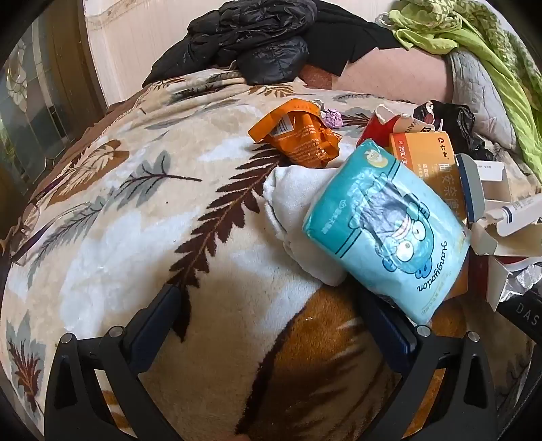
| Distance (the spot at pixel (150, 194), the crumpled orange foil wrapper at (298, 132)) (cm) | 13.5 |
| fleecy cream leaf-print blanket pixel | (142, 210) |
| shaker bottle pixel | Shaker bottle not found. |
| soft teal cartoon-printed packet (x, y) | (386, 227) |
